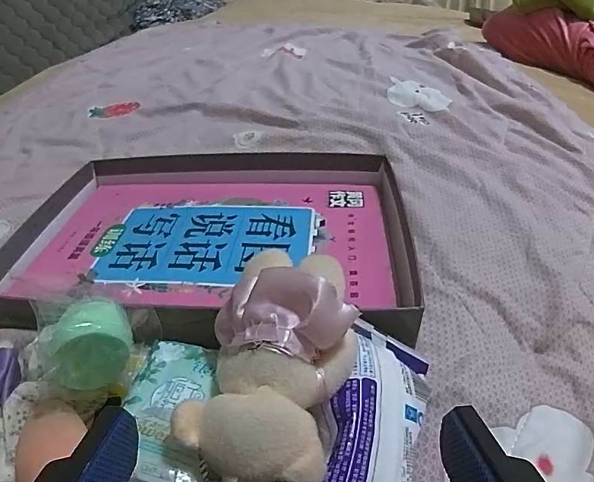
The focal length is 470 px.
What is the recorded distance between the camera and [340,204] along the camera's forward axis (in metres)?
0.41

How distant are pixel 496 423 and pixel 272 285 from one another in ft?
0.46

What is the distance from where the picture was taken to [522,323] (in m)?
0.29

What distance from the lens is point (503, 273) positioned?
0.33 m

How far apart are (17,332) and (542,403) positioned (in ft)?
1.08

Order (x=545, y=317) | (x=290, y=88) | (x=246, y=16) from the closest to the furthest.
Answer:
(x=545, y=317)
(x=290, y=88)
(x=246, y=16)

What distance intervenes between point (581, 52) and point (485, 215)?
28.21 inches

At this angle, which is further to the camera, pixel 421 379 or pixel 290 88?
pixel 290 88

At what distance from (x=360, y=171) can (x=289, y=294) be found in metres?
0.27

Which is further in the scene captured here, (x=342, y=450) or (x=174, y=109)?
(x=174, y=109)

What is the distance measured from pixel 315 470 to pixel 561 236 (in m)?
0.32

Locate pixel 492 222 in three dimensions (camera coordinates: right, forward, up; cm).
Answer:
(16.8, 38.1, 1.8)

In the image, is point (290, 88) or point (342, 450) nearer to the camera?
point (342, 450)

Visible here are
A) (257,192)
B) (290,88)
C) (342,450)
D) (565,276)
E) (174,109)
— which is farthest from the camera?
(290,88)

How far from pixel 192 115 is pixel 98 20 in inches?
32.36

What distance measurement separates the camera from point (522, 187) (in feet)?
1.40

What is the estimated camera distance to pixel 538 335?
0.28 metres

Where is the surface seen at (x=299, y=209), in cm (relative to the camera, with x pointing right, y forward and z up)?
(0.2, 40.5, 2.8)

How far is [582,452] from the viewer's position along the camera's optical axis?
0.647ft

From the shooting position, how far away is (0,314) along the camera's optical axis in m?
0.27

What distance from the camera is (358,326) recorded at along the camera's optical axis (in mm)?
228

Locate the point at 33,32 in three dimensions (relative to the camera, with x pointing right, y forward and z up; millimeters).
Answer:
(-591, 869, 490)

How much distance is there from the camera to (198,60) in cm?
76.5
